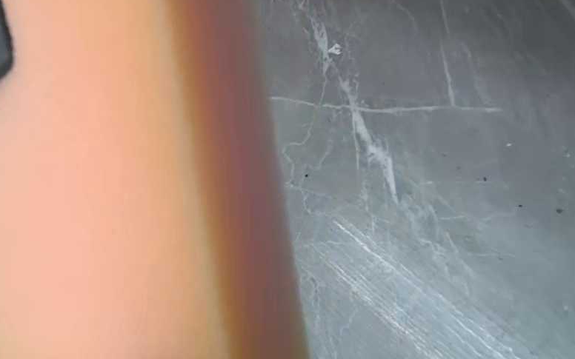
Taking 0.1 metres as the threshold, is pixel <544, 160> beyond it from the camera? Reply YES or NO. YES
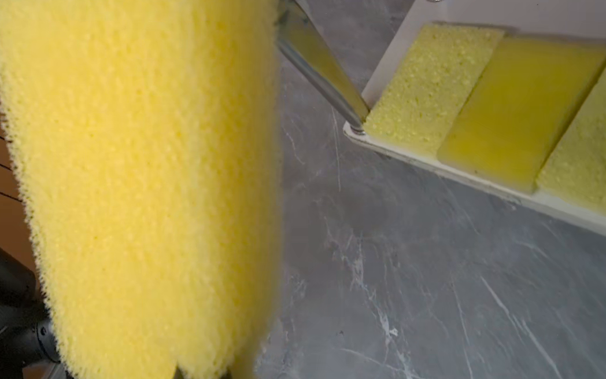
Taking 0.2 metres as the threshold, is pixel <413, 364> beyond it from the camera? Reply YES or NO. YES
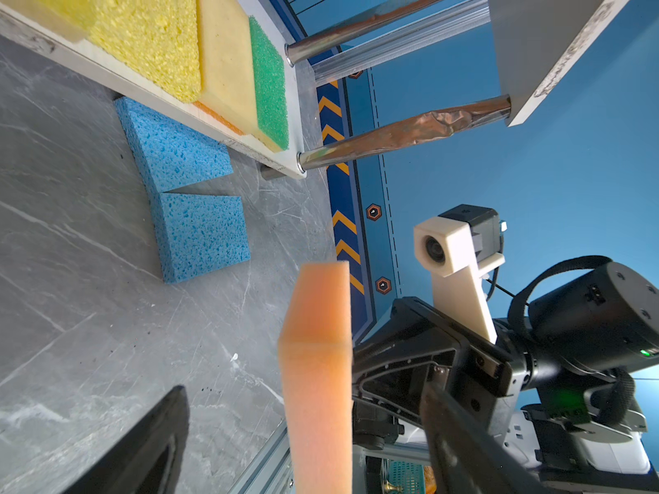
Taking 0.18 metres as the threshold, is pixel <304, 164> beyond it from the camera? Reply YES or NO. YES
